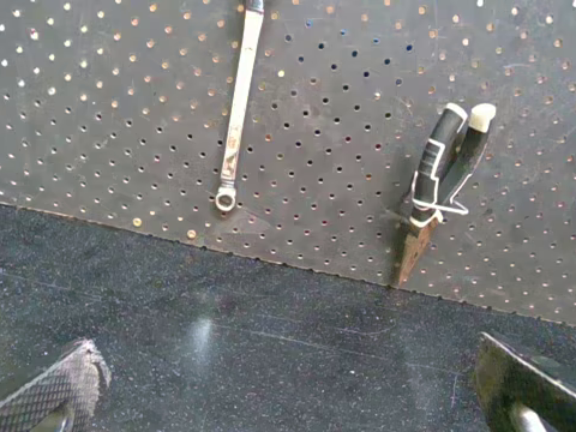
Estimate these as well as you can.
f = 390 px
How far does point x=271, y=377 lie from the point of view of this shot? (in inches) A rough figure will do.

11in

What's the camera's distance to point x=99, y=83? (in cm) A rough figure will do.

31cm

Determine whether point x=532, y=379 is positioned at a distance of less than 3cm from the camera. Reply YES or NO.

NO

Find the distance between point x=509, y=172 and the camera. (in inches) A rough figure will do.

13in

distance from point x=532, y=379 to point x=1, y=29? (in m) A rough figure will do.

0.39m

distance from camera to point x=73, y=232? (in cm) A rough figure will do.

35cm

